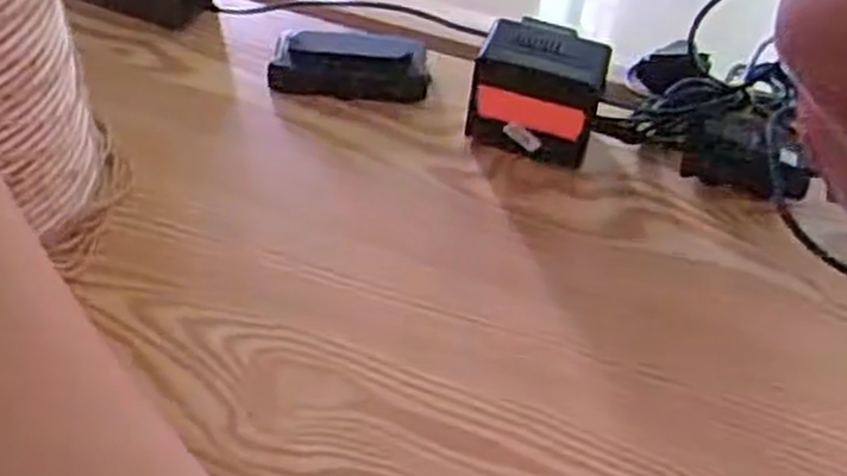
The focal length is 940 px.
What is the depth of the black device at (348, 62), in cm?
63.8
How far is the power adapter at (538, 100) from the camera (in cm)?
59.3
